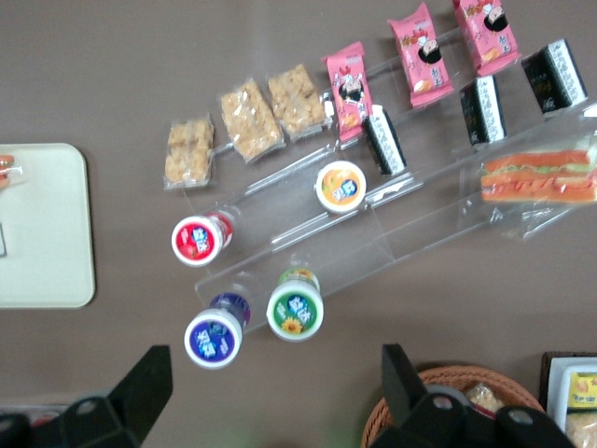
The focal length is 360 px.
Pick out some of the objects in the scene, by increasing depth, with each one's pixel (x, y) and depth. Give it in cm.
- white lidded plastic bottle: [295, 310], 34.7 cm
- white lidded plastic bottle: [213, 339], 35.1 cm
- white lidded plastic bottle: [340, 186], 39.5 cm
- white lidded plastic bottle: [195, 241], 40.6 cm
- pink snack packet: [492, 45], 47.5 cm
- pink snack packet: [426, 74], 48.0 cm
- pink snack packet: [352, 95], 48.5 cm
- brown wicker basket: [462, 378], 53.0 cm
- clear plastic tray: [280, 224], 57.0 cm
- white tray: [48, 262], 59.1 cm

